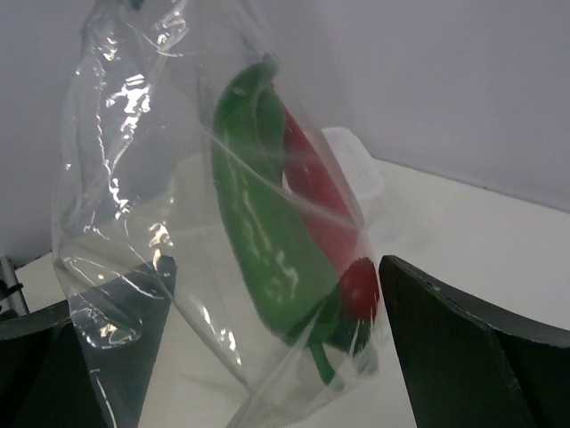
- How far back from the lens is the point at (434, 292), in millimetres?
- The depth is 107 millimetres.
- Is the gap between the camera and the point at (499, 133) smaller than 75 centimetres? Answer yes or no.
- yes
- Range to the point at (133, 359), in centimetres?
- Depth: 10.9 centimetres.
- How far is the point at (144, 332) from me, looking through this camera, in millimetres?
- Roughly 117 millimetres.
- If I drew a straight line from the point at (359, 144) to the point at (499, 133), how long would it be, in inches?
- Roughly 9.1 inches in a straight line.
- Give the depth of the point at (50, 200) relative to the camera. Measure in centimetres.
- Roughly 73.3 centimetres.
